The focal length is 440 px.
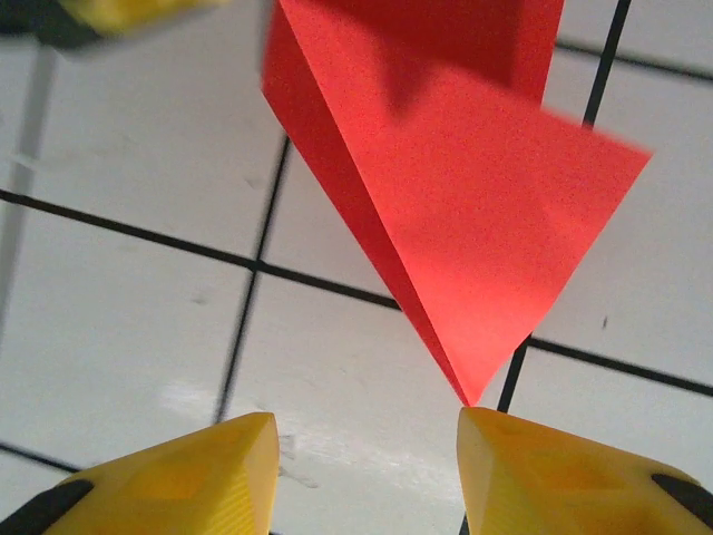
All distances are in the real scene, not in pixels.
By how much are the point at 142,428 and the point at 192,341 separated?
41 mm

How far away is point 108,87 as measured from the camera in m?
0.165

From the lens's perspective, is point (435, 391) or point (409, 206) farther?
point (435, 391)

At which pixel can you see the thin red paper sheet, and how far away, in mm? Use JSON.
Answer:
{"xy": [446, 190], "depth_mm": 122}

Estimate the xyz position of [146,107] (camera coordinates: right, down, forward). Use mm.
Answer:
(-79, -62, 164)

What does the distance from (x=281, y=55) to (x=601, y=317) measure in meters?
0.145

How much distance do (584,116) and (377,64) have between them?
0.081m

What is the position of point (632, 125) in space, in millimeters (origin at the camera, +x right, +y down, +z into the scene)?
(93, -49, 147)

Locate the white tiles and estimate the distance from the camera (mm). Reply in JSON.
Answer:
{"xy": [111, 323], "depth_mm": 170}

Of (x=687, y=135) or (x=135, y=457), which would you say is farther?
(x=687, y=135)

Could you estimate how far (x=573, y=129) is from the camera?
0.114 m

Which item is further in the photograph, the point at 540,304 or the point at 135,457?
the point at 540,304

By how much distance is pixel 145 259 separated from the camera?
0.548ft

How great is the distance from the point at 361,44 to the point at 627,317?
0.124 m

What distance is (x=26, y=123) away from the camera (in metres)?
0.169

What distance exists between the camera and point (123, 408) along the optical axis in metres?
0.171

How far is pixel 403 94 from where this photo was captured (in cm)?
11.4

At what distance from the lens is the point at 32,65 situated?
0.167m

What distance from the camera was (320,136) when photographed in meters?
0.153
